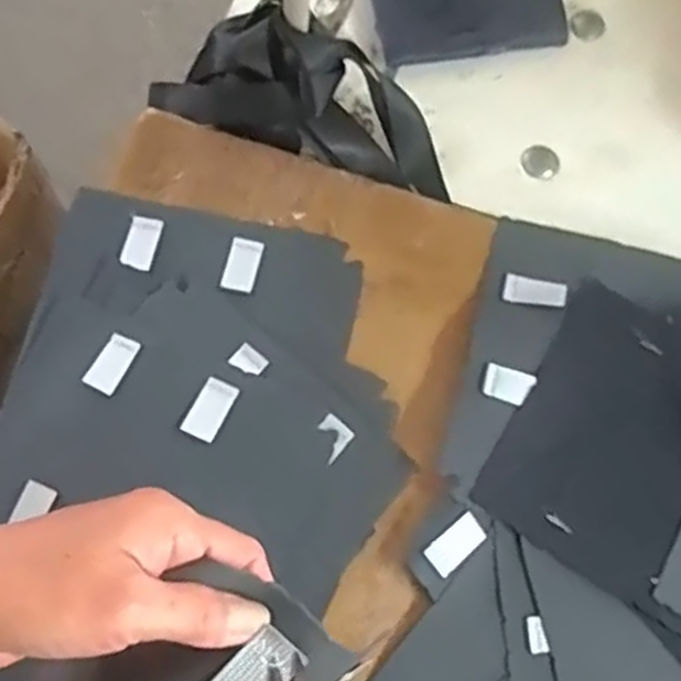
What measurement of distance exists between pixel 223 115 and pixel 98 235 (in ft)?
0.38

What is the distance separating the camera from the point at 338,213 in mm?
549

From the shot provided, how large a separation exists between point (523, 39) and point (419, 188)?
0.14 m

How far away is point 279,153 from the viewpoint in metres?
0.56

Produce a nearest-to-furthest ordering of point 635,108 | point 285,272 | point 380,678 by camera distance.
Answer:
point 380,678, point 285,272, point 635,108

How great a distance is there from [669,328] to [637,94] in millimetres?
182

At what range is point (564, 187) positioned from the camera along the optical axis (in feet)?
1.90

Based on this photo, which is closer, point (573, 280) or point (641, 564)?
point (641, 564)

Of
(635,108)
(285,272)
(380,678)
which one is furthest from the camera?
(635,108)

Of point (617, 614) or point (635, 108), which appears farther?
point (635, 108)

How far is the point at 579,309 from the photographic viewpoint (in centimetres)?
52.8

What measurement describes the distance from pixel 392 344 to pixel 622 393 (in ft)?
0.47

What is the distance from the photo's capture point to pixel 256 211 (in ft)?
1.80

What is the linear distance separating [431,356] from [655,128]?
24.1 cm

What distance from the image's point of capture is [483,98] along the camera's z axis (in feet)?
1.95

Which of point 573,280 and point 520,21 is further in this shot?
point 520,21

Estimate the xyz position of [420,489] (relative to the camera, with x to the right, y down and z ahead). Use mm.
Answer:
(48, 92, 495)

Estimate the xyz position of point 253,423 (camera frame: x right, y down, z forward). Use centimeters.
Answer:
(-5.2, 5.0, 48.4)

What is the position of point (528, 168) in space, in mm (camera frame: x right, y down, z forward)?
(128, -117, 583)

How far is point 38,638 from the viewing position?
0.766 feet

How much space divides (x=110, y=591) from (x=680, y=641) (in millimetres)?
364

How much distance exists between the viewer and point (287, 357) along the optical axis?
507 millimetres

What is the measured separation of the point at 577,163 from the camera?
0.59 metres
